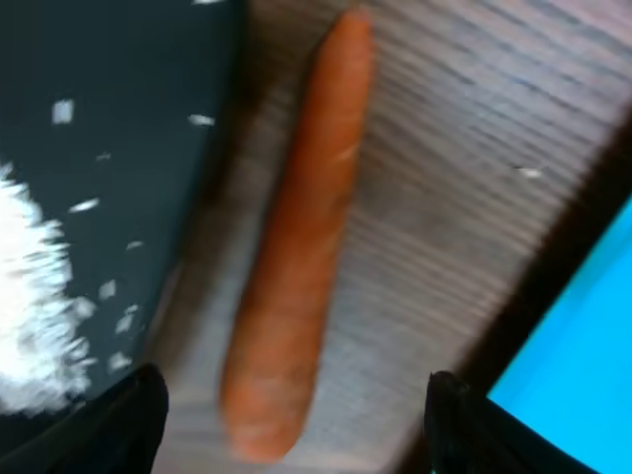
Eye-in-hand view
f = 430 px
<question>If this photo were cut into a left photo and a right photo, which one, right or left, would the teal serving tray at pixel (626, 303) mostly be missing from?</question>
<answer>Left</answer>
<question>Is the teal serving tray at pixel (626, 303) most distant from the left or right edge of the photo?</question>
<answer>Left</answer>
